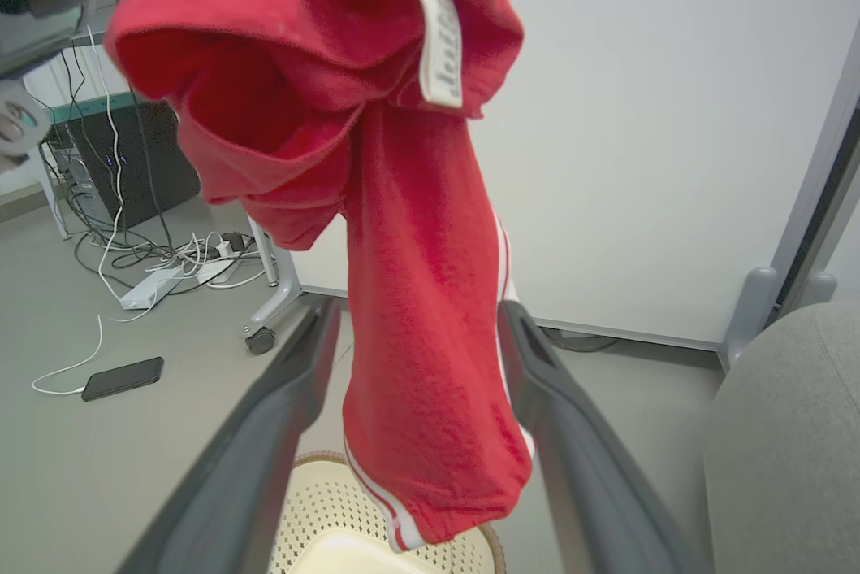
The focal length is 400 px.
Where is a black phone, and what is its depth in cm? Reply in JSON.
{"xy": [123, 379], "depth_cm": 87.4}
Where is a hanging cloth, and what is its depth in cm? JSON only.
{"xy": [425, 325], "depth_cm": 13.3}
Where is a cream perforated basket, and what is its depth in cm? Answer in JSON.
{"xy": [327, 503], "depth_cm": 52.3}
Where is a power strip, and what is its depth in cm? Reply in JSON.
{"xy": [149, 284], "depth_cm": 121.2}
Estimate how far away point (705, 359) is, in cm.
77.7
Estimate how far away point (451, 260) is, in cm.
13.5
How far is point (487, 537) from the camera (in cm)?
39.2
